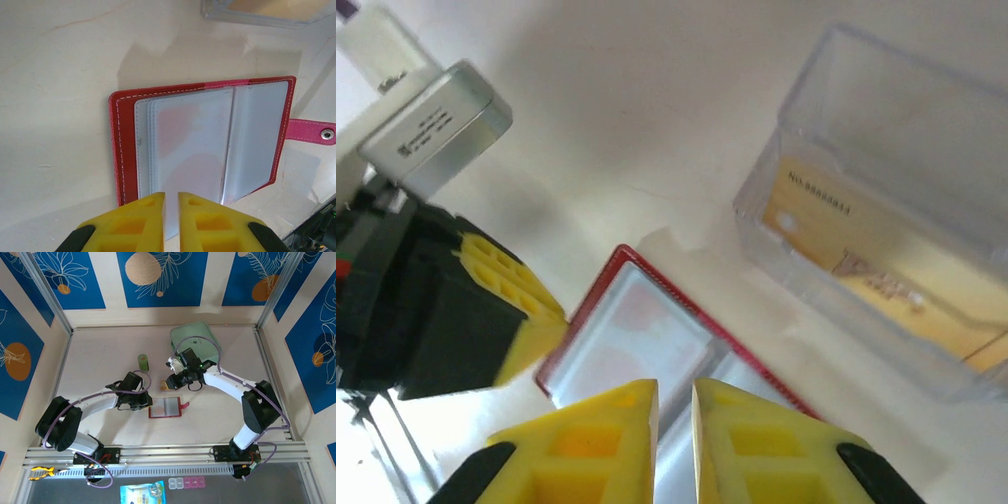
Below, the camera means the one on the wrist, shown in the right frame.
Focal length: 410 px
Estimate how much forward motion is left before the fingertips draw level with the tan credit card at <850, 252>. 6.2 centimeters.
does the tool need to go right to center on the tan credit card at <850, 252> Yes.
